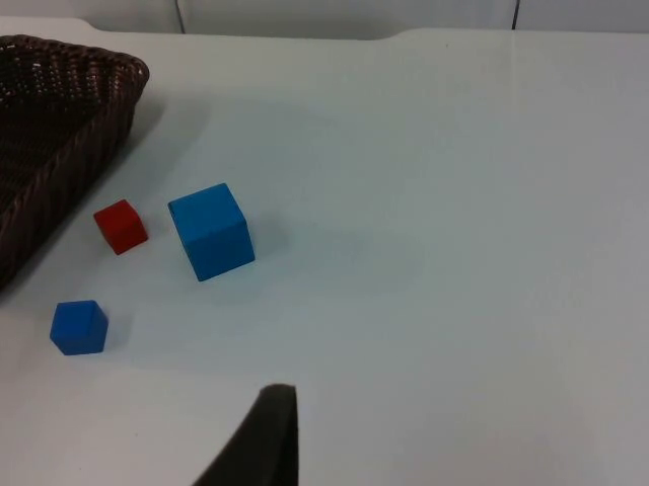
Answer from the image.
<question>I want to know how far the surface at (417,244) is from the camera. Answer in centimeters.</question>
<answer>50.9 cm.</answer>
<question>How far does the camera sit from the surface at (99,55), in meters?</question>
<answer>0.596 m.</answer>
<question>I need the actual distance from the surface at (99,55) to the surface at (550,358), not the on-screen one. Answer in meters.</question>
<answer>0.485 m.</answer>
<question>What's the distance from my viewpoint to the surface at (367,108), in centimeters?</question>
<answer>63.3 cm.</answer>
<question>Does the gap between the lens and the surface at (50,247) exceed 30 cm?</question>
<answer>Yes.</answer>
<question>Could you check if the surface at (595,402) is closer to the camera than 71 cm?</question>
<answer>Yes.</answer>
